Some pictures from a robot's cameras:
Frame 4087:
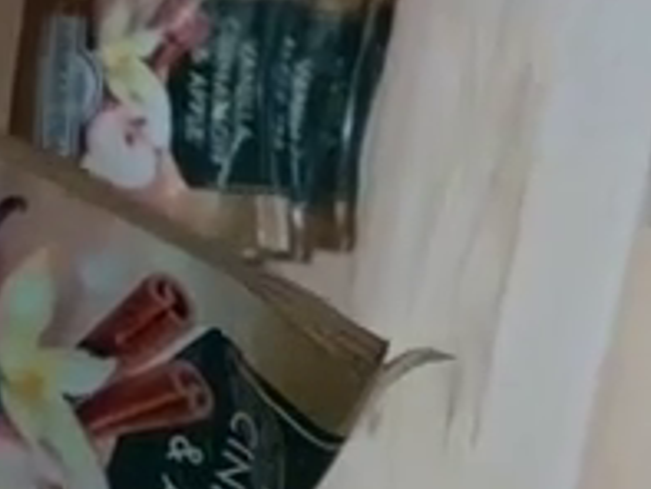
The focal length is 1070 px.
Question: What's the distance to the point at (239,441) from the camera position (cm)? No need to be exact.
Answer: about 10cm

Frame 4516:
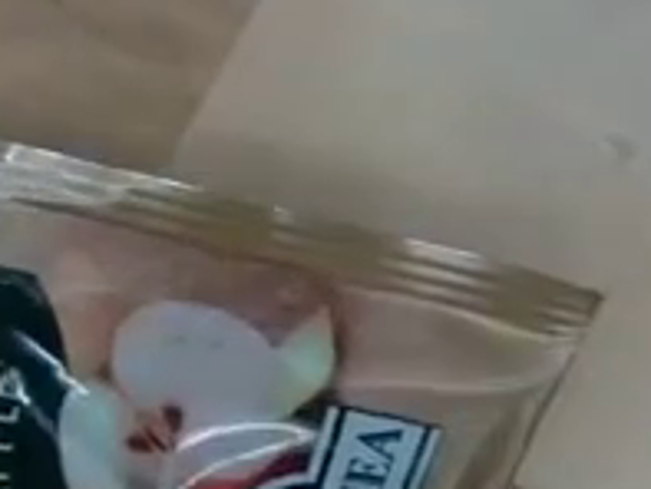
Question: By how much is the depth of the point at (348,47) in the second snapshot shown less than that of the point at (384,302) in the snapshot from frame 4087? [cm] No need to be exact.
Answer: 24cm

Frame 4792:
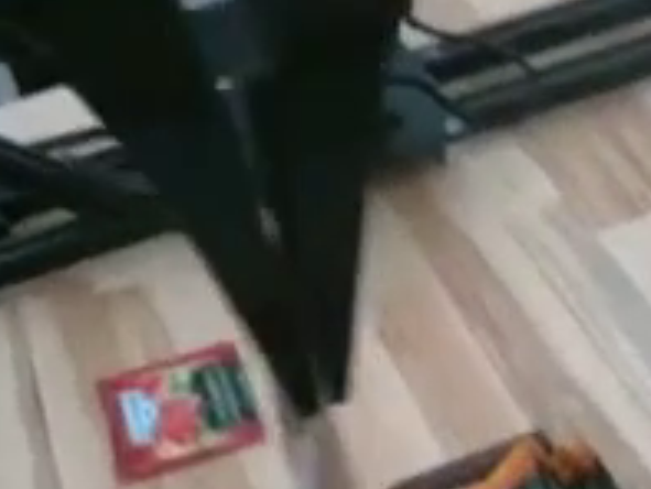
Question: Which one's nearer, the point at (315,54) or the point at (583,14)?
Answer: the point at (315,54)

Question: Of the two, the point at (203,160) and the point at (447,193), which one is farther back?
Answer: the point at (447,193)

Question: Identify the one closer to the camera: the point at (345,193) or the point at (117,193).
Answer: the point at (345,193)

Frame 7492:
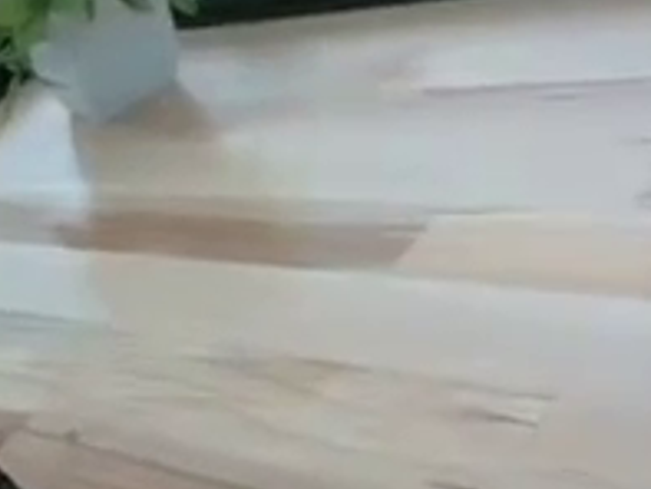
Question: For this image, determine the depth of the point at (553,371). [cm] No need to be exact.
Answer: about 29cm

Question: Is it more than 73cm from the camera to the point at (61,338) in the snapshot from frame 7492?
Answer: no

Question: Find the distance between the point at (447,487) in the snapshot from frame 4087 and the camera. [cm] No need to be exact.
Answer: about 34cm

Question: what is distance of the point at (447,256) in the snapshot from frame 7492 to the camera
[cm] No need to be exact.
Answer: about 36cm

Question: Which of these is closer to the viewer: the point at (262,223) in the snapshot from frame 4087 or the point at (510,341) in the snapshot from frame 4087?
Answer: the point at (262,223) in the snapshot from frame 4087

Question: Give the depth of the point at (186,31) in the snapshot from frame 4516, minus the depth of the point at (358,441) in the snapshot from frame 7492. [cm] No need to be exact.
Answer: -21cm

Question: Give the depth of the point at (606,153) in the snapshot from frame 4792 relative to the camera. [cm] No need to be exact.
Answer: about 65cm

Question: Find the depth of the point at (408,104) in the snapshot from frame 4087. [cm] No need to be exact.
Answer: about 32cm

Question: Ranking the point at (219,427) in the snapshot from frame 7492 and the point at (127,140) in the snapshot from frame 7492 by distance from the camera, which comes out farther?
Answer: the point at (127,140) in the snapshot from frame 7492

